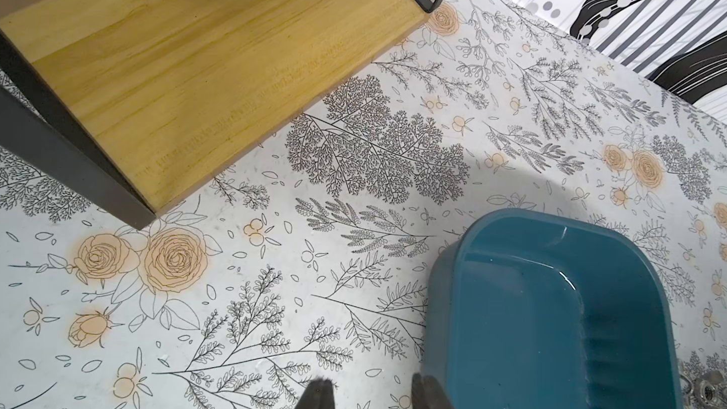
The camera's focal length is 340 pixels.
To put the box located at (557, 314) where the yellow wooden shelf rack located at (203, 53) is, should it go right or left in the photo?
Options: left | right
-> left
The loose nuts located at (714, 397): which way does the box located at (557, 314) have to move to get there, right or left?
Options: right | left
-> right
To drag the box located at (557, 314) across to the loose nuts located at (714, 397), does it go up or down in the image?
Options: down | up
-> down
